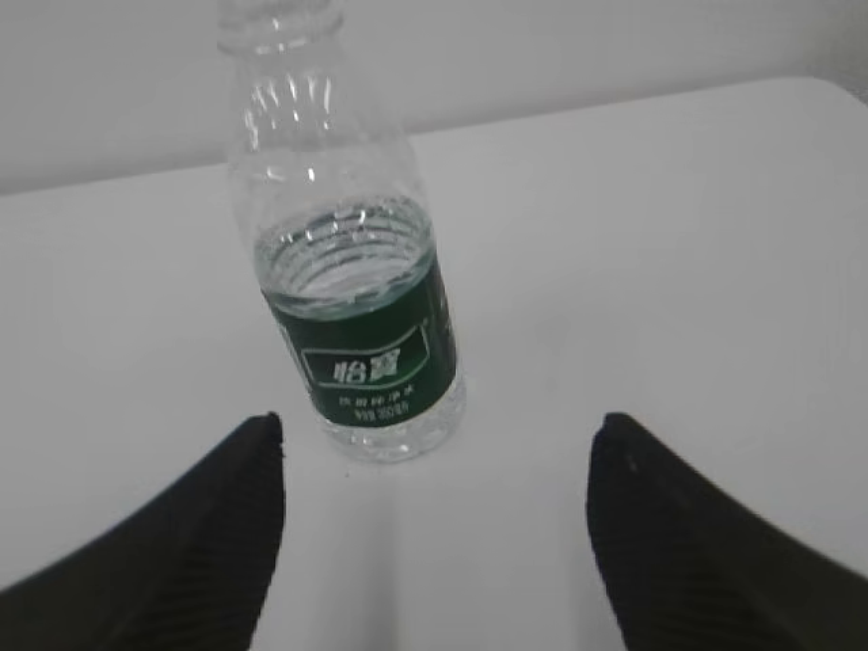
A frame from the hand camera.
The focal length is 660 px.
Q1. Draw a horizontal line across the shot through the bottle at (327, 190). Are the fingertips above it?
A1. No.

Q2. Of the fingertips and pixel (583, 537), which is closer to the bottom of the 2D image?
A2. Pixel (583, 537).

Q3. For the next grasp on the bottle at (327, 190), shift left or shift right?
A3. Left.

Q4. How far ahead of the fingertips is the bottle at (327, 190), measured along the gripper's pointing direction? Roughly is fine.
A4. 8 cm.

